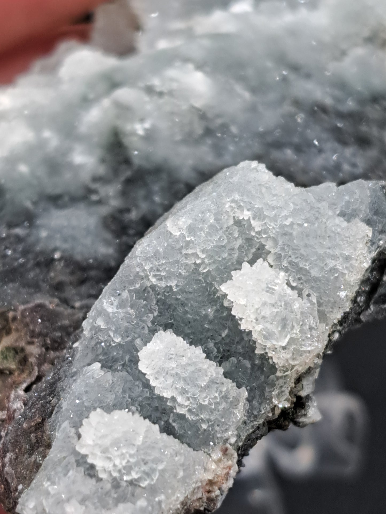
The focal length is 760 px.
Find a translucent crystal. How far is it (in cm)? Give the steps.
Position in the image: (193, 385)
Edges: (149, 343), (238, 426)
Size in the image = √((238 − 149)² + (426 − 343)²) = 122 px
Real size ≈ 1.5 cm
Distance from the camera = focal length × real size ÷ size in the image = 760 × 1.5 ÷ 122 = 9.3 cm
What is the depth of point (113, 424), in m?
0.088
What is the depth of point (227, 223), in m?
0.098
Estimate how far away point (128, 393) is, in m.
0.093
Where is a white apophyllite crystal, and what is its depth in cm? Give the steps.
Position in the image: (134, 450)
Edges: (80, 432), (199, 470)
Size in the image = √((199 − 80)² + (470 − 432)²) = 125 px
Real size ≈ 1.4 cm
Distance from the camera = focal length × real size ÷ size in the image = 760 × 1.4 ÷ 125 = 8.5 cm
